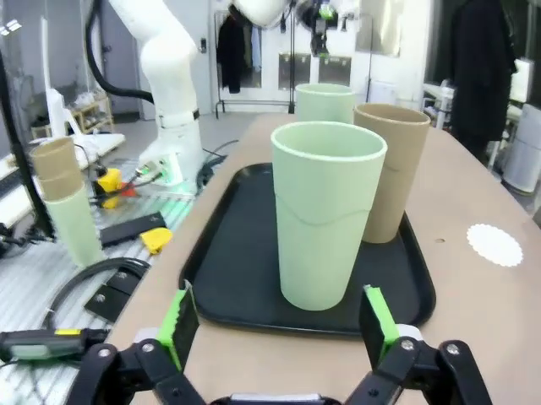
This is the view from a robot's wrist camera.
Which way the tray at pixel (232, 265) moves to reach the mint green cup at pixel (327, 164), left or right in the image: right.
Toward the brown cup at pixel (402, 126), the tray at pixel (232, 265) must move in the image in this vertical direction: up.
The side of the image the tray at pixel (232, 265) must move toward to reach the brown cup at pixel (402, 126) is the right.
